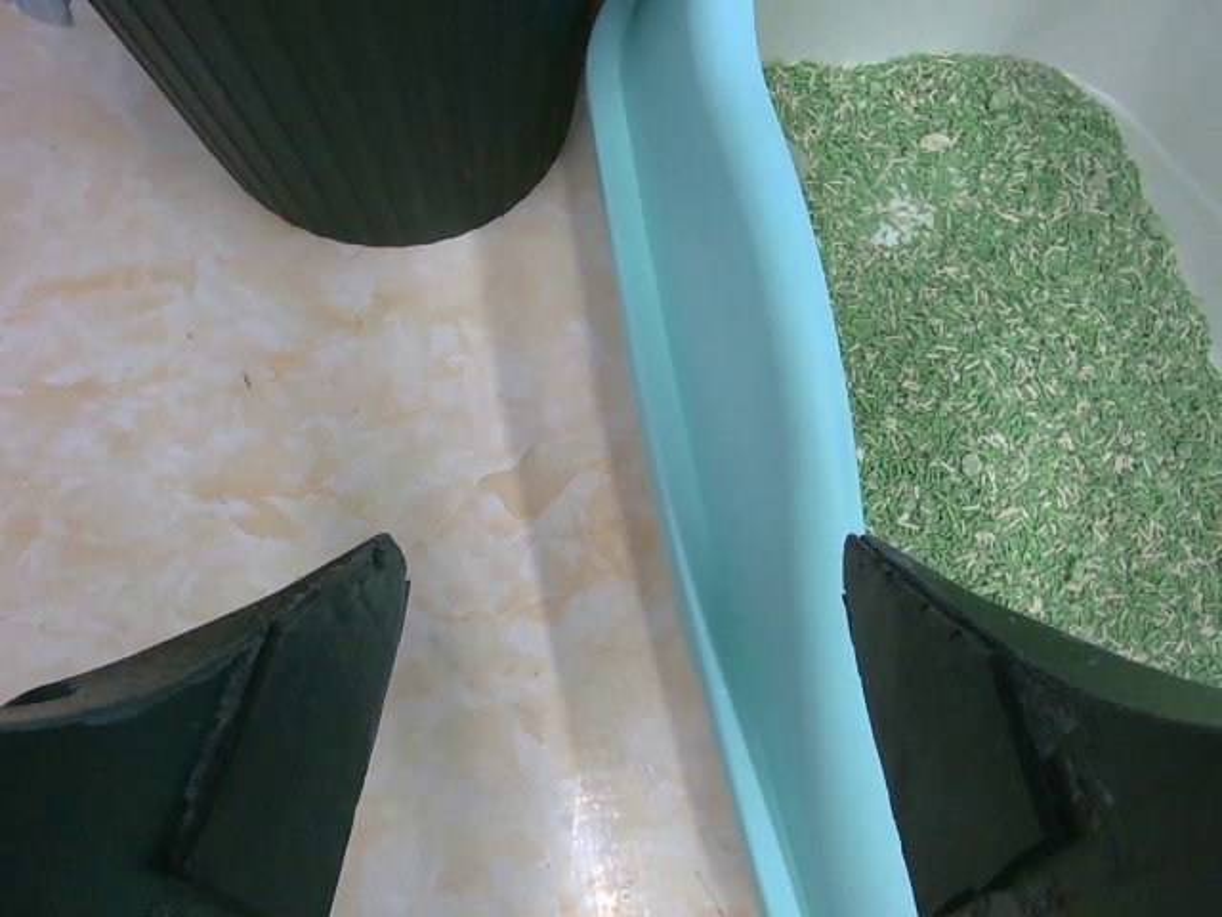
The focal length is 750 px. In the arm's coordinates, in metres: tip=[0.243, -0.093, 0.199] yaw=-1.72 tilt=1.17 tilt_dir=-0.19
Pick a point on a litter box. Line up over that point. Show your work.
Litter box: pixel (711, 402)
Where the gripper would land: (590, 627)
Gap right in the image ≈ 0.032 m
Gap up in the image ≈ 0.060 m
Image right, in the arm's axes = (cos(yaw), sin(yaw)) = (cos(-1.72), sin(-1.72)) = (-0.149, -0.989)
Image up, in the arm's axes = (-sin(yaw), cos(yaw)) = (0.989, -0.149)
Move = gap right × image right + gap up × image up = 0.032 × (-0.149, -0.989) + 0.060 × (0.989, -0.149) = (0.055, -0.041) m
New position = tip + move = (0.243, -0.093) + (0.055, -0.041) = (0.298, -0.134) m
Length of the move = √(0.055² + (-0.041)²) = 0.069 m
Lined up already (within 0.02 m)? 0.069 ≥ 0.02, so no
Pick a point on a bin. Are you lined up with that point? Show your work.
Bin: pixel (365, 96)
Where the gripper would land: (590, 627)
Gap right in the image ≈ -0.084 m
Gap up in the image ≈ 0.168 m
Image right, in the arm's axes = (cos(yaw), sin(yaw)) = (cos(-1.72), sin(-1.72)) = (-0.149, -0.989)
Image up, in the arm's axes = (-sin(yaw), cos(yaw)) = (0.989, -0.149)
Move = gap right × image right + gap up × image up = -0.084 × (-0.149, -0.989) + 0.168 × (0.989, -0.149) = (0.179, 0.058) m
New position = tip + move = (0.243, -0.093) + (0.179, 0.058) = (0.422, -0.035) m
Length of the move = √(0.179² + 0.058²) = 0.188 m
Lined up (within 0.02 m)? 0.188 ≥ 0.02, so no
